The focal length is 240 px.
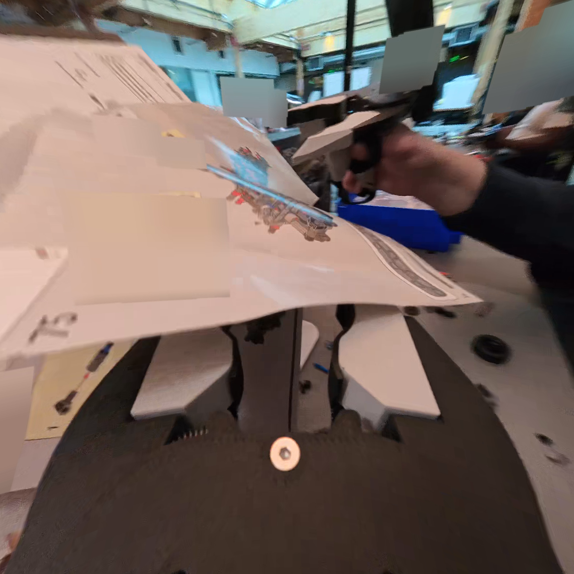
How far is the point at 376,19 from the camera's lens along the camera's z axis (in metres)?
4.698

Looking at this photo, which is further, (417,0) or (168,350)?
(417,0)

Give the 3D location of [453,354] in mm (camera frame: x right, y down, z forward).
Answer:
(243, 98, 351)

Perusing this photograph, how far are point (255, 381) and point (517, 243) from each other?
1.339 ft

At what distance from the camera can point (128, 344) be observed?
145 mm

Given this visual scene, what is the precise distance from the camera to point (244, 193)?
0.178m

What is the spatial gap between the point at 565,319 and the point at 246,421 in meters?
0.509

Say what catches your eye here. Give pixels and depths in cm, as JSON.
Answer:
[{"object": "small blue pin", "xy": [320, 368], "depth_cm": 34.4}, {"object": "black tyre", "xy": [491, 349], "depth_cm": 34.0}, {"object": "raised page", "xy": [248, 248], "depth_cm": 10.8}, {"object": "blue bin", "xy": [397, 223], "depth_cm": 56.7}, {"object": "grey counter", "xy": [512, 419], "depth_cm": 27.6}]

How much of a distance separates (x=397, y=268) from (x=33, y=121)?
250mm

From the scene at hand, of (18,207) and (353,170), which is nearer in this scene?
(18,207)

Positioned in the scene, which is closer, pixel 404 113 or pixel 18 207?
pixel 18 207

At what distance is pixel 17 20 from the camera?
423.9cm

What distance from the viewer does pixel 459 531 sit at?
4.0 centimetres

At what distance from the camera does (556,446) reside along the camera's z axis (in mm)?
253

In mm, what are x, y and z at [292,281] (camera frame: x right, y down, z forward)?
(2, -2, 90)

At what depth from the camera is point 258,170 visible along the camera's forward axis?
310 mm

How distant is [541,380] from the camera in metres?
0.310

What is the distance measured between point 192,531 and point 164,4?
7711 mm
